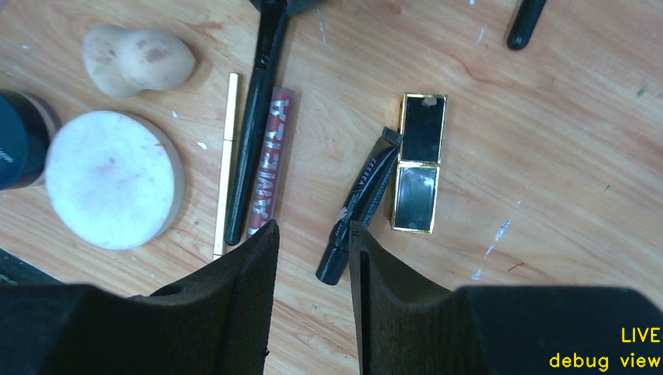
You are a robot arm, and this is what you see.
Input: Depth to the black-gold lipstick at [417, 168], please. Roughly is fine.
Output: It's 7 inches away.
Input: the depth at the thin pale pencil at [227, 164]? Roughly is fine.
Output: Approximately 8 inches.
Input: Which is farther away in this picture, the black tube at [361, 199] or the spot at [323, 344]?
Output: My answer is the spot at [323, 344].
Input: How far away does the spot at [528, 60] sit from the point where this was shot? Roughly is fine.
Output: Roughly 7 inches from the viewpoint.
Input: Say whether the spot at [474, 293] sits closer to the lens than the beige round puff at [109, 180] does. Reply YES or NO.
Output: YES
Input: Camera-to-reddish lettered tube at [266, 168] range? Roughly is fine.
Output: Close to 8 inches.
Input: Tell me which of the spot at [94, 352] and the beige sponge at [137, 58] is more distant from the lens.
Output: The beige sponge at [137, 58] lies farther out.
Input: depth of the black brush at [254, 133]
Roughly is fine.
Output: The black brush at [254, 133] sits about 8 inches away.
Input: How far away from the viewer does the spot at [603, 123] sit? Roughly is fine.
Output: 7 inches or so.
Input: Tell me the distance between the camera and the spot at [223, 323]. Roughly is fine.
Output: About 3 inches from the camera.
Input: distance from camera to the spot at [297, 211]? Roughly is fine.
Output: The depth is 8 inches.
